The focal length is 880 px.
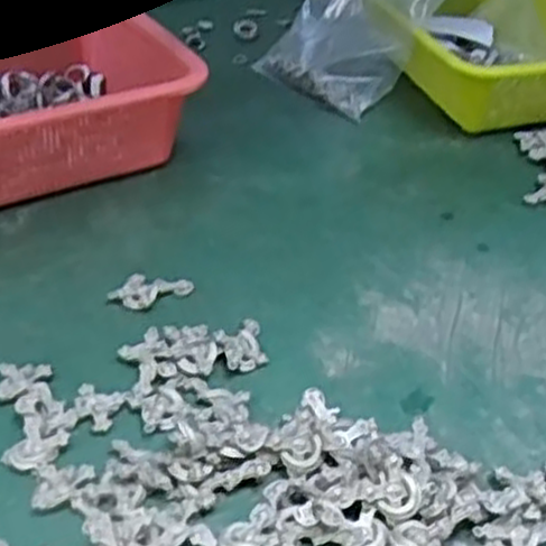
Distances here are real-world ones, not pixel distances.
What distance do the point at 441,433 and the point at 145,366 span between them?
0.561 ft

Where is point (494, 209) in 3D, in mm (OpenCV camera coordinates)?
(171, -49, 671)

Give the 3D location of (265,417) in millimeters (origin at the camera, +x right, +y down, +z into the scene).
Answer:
(-4, 79, 479)

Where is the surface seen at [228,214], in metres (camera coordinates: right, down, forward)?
(-0.033, -0.043, 0.657)

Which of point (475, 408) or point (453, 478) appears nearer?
point (453, 478)

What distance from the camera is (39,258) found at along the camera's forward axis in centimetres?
60.2

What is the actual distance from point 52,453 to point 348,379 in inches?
6.59

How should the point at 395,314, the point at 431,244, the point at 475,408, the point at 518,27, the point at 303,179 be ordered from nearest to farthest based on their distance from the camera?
the point at 475,408 < the point at 395,314 < the point at 431,244 < the point at 303,179 < the point at 518,27

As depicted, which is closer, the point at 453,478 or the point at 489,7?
the point at 453,478

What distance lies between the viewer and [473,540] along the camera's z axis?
410 millimetres

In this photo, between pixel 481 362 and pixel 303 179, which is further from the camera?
pixel 303 179

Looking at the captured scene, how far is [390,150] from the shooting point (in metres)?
0.745

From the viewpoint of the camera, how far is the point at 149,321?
549 millimetres

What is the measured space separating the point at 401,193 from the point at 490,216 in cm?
7.2

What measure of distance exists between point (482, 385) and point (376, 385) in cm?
6.3

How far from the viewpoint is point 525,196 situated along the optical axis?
2.246 feet

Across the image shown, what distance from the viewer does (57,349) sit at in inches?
20.68

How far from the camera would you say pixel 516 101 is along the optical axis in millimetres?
753

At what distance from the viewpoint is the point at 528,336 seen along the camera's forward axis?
541mm

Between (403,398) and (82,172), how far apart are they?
32.1cm

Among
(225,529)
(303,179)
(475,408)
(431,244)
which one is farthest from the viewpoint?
(303,179)

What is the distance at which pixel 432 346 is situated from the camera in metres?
0.533

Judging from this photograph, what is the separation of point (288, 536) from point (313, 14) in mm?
584
